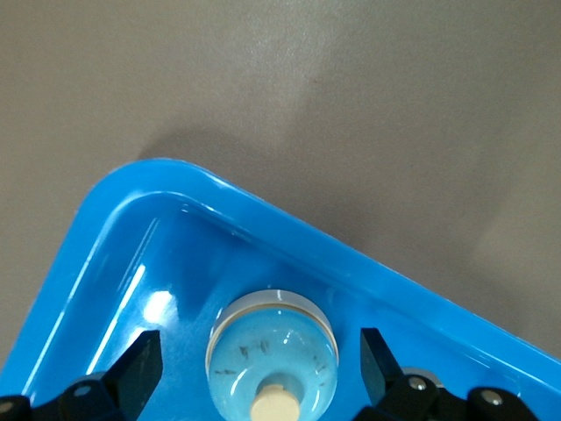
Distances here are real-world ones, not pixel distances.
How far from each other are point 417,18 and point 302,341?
152 mm

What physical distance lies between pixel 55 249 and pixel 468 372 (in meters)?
0.221

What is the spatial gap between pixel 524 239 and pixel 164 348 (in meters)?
0.193

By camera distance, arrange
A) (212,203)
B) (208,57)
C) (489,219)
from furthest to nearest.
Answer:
(489,219) > (208,57) > (212,203)

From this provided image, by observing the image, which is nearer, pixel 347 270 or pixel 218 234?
pixel 347 270

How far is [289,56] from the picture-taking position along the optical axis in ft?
0.498

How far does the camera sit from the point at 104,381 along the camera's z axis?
113 millimetres

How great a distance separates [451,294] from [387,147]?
8.5cm

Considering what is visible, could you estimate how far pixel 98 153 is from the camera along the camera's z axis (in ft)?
0.510

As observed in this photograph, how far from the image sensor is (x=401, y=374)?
11.5 centimetres

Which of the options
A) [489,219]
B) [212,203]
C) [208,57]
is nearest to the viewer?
[212,203]

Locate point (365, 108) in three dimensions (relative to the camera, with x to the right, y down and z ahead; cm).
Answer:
(3.9, -4.8, 15.8)

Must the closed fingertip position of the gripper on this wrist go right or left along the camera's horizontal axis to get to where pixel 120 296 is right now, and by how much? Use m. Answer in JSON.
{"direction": "left", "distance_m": 0.067}

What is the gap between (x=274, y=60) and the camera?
152mm

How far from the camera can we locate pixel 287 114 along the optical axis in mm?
157

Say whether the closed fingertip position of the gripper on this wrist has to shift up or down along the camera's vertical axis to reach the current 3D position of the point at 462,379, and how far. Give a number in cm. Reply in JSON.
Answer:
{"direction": "down", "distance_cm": 3.1}

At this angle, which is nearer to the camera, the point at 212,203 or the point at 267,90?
the point at 212,203

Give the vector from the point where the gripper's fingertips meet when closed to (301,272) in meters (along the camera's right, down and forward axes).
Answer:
(0.020, -0.030, 0.002)

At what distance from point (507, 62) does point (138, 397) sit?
0.215 metres

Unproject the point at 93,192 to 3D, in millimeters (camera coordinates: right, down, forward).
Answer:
(-70, -7, 124)

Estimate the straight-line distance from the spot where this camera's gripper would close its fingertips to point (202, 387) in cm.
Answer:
4.6

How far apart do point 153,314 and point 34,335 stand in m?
0.048

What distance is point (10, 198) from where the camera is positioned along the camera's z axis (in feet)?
0.515

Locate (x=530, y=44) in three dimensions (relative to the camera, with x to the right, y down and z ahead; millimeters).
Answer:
(115, -78, 156)

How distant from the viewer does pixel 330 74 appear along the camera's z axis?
15.4 centimetres

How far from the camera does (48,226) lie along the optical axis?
0.160 meters

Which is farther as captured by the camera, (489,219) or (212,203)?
(489,219)
